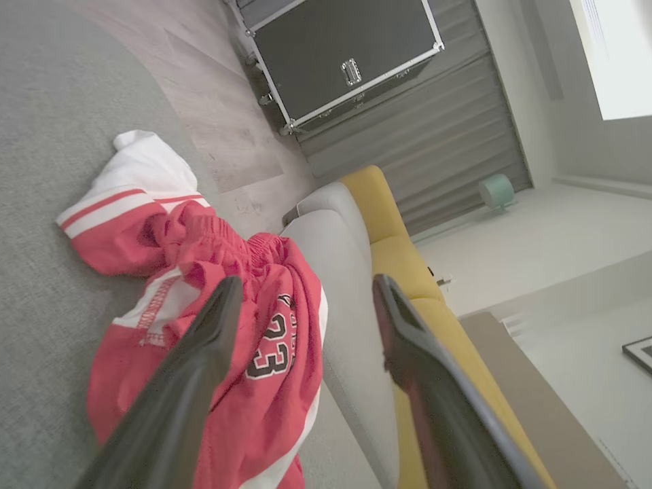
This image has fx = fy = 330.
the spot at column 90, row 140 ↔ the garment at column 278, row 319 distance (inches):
6.9
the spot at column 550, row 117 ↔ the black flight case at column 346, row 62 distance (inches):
85.1
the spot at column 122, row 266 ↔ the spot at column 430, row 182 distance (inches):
142.9
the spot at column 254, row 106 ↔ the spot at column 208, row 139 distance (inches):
42.0
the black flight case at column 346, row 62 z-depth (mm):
2306
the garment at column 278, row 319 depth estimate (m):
0.186
